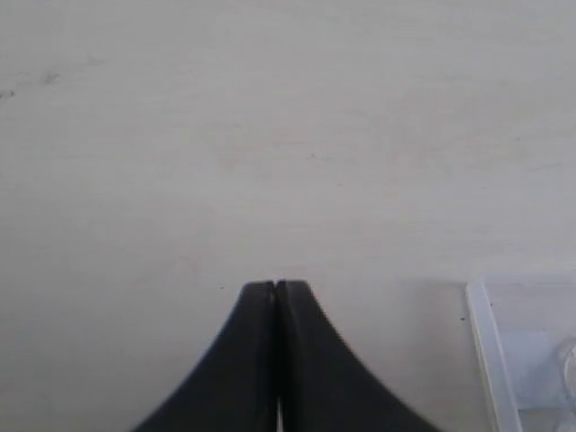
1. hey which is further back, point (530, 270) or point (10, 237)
point (530, 270)
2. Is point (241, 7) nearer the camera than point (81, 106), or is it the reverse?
point (81, 106)
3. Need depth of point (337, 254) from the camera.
25.9 cm
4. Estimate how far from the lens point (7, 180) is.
24.1 cm
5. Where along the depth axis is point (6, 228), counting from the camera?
23.4 cm
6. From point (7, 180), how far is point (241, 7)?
15.0 cm
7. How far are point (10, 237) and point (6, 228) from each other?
0.5 cm
